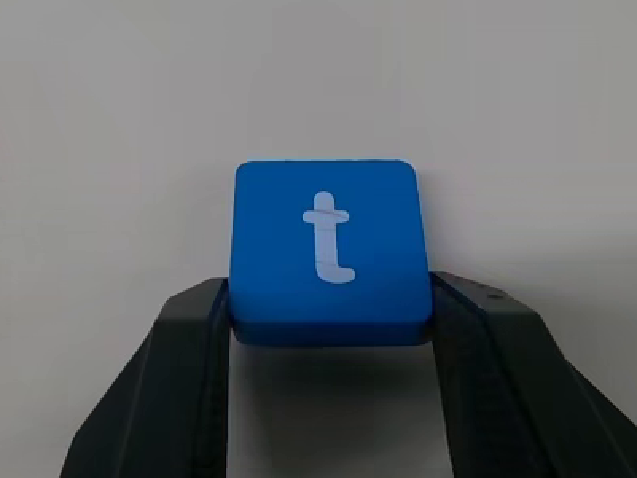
Depth estimate for point 325,338, please. Measure in centimetres.

Point 325,338 has a depth from the camera of 9.5 cm.

Which is further off, point 314,257 or point 187,435?

Depth comparison of point 314,257 and point 187,435: the farther is point 314,257.

Can you tell how far point 126,403 is from the camera, in centimetres?

From the lens, point 126,403 is about 6.6 cm away.

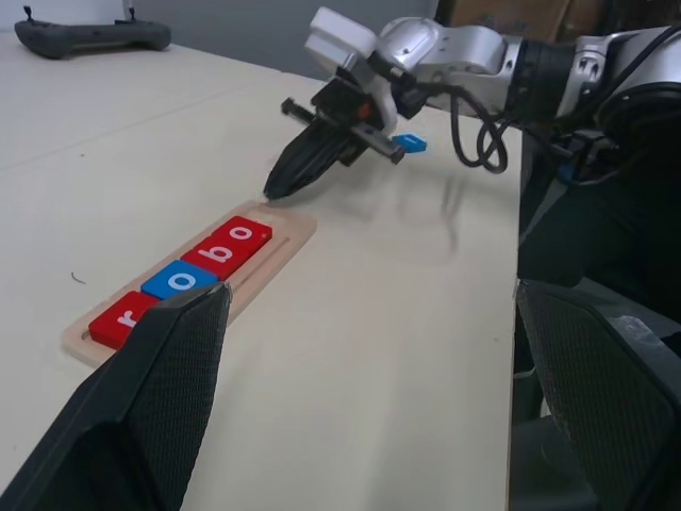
Depth estimate for point 352,493, please. Measure in centimetres.

Point 352,493 has a depth from the camera of 15.2 cm.

Which is further off, point 255,411 or point 461,311?

Depth comparison of point 255,411 and point 461,311: the farther is point 461,311.

Can you tell how far point 354,346 is from the camera, in centimetres?

From the lens, point 354,346 is about 21.0 cm away.

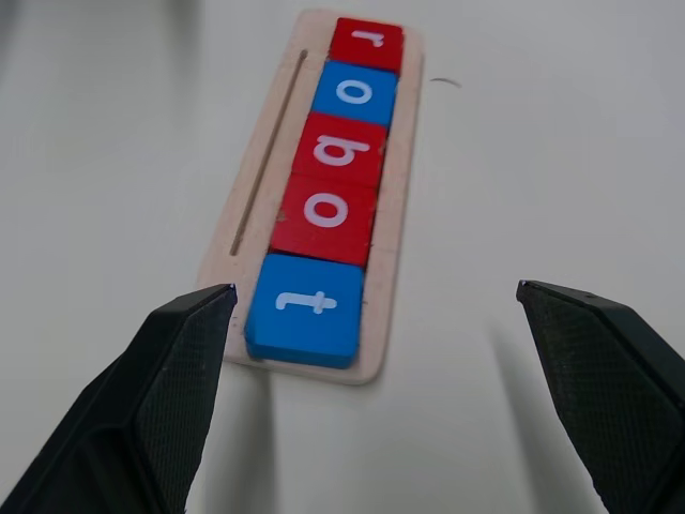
Depth estimate for the thin groove at 268,149, please. Measure in centimetres.

The thin groove at 268,149 has a depth from the camera of 15.5 cm.

Which is further off, point 471,111 or point 559,356?

Depth comparison of point 471,111 and point 559,356: the farther is point 471,111.

Can you tell how far point 304,486 is from the camera, in centimetres?

From the lens, point 304,486 is about 11.2 cm away.

